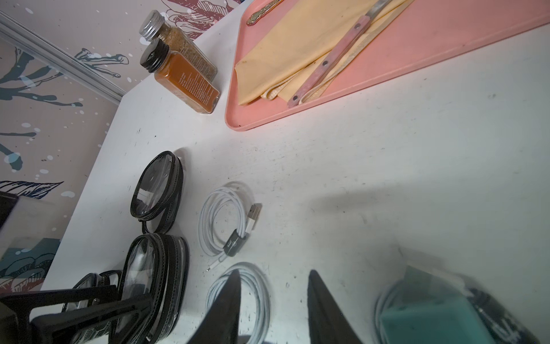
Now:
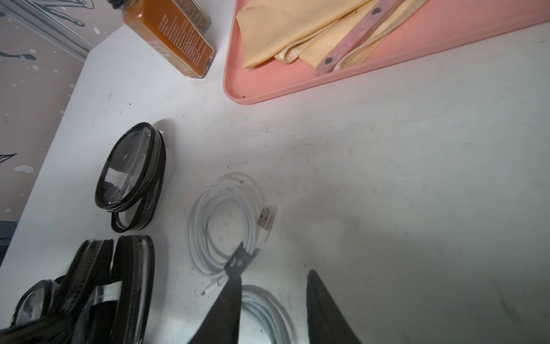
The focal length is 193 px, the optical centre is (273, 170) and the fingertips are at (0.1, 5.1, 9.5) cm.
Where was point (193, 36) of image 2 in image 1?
[203, 84]
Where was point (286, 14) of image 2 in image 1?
[268, 65]
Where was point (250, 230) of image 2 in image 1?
[241, 221]
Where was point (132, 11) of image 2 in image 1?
[161, 72]
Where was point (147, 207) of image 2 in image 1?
[169, 214]
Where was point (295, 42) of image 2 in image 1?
[274, 85]
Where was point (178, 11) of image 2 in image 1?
[192, 69]
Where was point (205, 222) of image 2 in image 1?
[211, 220]
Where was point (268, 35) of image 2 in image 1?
[256, 81]
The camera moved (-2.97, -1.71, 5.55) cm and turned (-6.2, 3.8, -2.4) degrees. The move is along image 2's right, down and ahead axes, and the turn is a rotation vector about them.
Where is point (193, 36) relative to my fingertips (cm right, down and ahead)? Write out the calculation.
Match in image 1: (203, 84)
Lens distortion: small
Corrected for the turn = (203, 84) rotated by (6.2, -3.8, 2.4) degrees = (188, 51)
Shift in y = 51 - 36 = 15 px
Pixels from centre = 51 - 170 = -119 px
Depth = (focal length × move down - pixels from centre × move ahead) / shift = (193 × (-1.71) - (-119) × 5.55) / 15 = (-330.03 - (-660.45)) / 15 = 330.42 / 15 = 22.0 cm
Right of the camera ≈ -9.1 cm
Down from the camera ≈ -14.2 cm
Offset = (right, down, depth) - fingertips = (-9.1, -14.2, 22.0) - (0.1, 5.1, 9.5) = (-9.2, -19.3, 12.5) cm
Is that point where the fingertips would close? no
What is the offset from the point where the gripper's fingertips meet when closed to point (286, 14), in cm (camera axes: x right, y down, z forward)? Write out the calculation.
Match in image 1: (268, 65)
Lens distortion: small
Corrected for the turn = (268, 65) rotated by (6.2, -3.8, 2.4) degrees = (260, 35)
Shift in x = 260 - 286 = -26 px
Pixels from centre = 260 - 273 = -13 px
Depth = (focal length × move right - pixels from centre × move ahead) / shift = (193 × (-2.97) - (-13) × 5.55) / (-26) = (-573.21 - (-72.15)) / (-26) = -501.06 / (-26) = 19.3 cm
Right of the camera ≈ 1.4 cm
Down from the camera ≈ -14.5 cm
Offset = (right, down, depth) - fingertips = (1.4, -14.5, 19.3) - (0.1, 5.1, 9.5) = (1.3, -19.6, 9.8) cm
Is that point where the fingertips would close? no
